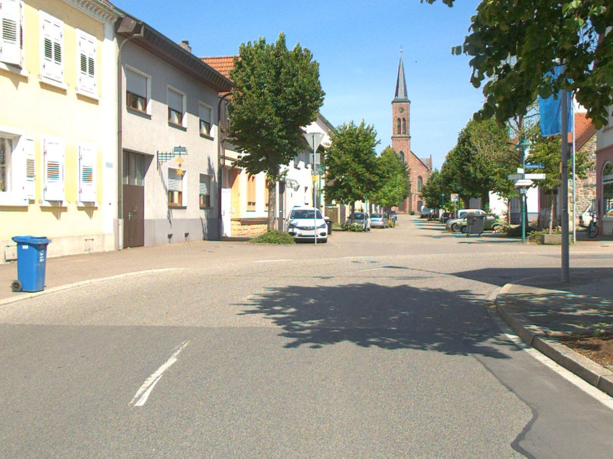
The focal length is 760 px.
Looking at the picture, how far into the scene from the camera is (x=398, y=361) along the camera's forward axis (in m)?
7.76

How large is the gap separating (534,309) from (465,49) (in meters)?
3.78

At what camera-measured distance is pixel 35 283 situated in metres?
13.3

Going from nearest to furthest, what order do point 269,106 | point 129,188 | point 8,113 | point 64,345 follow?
point 64,345
point 8,113
point 129,188
point 269,106

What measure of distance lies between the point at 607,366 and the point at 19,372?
5474mm

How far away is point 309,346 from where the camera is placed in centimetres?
863

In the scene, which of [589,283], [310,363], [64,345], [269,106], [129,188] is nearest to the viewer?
[310,363]

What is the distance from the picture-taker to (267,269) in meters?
18.4

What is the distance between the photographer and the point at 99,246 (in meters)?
23.1

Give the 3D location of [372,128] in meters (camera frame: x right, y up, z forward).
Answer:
(5.45, 7.89, 62.52)

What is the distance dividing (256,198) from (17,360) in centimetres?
3556

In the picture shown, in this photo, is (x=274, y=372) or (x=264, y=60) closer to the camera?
(x=274, y=372)

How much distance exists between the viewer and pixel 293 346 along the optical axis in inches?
339

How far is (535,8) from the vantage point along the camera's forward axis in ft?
24.3

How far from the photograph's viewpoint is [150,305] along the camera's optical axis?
476 inches

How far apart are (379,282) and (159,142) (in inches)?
583

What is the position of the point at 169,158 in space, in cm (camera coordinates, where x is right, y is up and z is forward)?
(-522, 259, 2905)

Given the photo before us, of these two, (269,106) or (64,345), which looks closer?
(64,345)

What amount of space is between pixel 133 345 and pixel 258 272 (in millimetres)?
9111

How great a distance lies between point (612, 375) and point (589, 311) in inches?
150

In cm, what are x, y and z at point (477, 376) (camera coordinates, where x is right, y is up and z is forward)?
(158, -130, 711)

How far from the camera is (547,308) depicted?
1067 centimetres

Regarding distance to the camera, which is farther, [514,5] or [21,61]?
[21,61]
